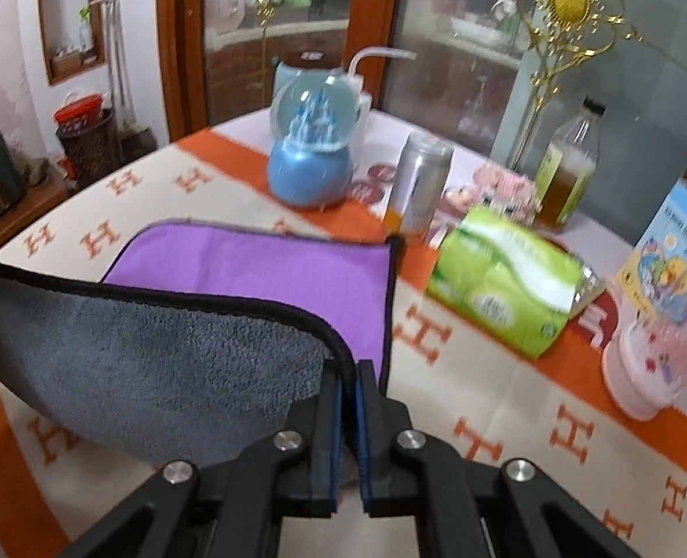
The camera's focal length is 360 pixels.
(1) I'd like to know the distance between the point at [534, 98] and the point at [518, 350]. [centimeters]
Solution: 46.4 centimeters
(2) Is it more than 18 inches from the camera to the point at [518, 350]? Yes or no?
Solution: no
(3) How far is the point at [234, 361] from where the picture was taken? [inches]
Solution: 5.3 inches
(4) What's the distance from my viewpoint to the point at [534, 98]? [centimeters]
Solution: 50.0 centimeters
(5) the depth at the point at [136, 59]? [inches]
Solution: 42.2 inches
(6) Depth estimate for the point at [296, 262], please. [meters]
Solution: 0.346 meters
